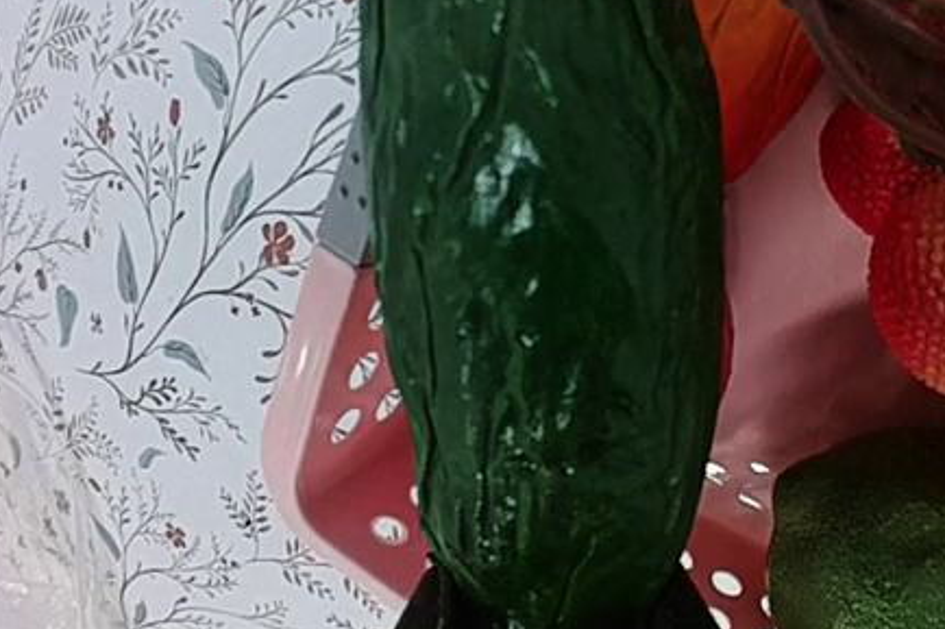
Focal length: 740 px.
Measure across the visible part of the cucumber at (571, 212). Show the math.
Physical span ~ 3.4 cm
Endpoints: (372, 223), (722, 204)
Apparent span = sqrt((722 - 372)**2 + (223 - 204)**2) = 351 px
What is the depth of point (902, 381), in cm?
16.8
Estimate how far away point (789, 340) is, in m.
0.179
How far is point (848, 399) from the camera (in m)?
0.174
